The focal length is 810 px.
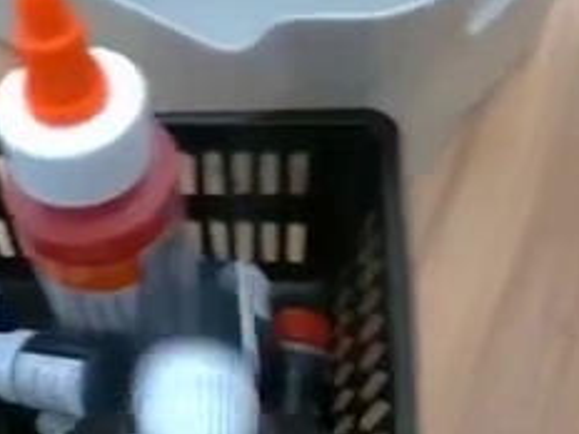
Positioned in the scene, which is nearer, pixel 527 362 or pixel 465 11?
pixel 465 11

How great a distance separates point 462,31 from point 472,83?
39 millimetres

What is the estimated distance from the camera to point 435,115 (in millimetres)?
233

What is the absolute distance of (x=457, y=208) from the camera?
0.248 metres

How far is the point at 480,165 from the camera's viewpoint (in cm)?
25.7

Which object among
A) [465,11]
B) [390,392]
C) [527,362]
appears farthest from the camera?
[527,362]

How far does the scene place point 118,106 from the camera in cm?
13.8

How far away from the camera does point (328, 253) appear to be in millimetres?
217

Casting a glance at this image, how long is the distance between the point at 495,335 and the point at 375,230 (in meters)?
0.057

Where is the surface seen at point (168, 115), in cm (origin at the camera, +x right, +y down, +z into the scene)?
(-3.0, -2.4, 19.6)

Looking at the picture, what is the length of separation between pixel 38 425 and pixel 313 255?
84mm

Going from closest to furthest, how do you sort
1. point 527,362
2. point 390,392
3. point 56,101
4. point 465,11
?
point 56,101, point 390,392, point 465,11, point 527,362

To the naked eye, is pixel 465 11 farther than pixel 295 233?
No

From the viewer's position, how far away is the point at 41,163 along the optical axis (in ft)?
0.442

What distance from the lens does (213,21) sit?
295mm

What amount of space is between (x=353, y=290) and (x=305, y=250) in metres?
0.027

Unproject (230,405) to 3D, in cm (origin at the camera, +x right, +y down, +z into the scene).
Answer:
(-0.7, 2.3, 10.0)

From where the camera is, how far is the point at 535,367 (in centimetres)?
21.8

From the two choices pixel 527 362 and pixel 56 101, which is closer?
pixel 56 101

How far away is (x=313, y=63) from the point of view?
189 mm

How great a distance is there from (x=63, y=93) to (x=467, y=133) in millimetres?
160

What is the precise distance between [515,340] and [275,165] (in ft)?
0.257

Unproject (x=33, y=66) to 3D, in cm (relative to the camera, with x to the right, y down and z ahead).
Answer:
(-4.1, -2.4, 12.8)
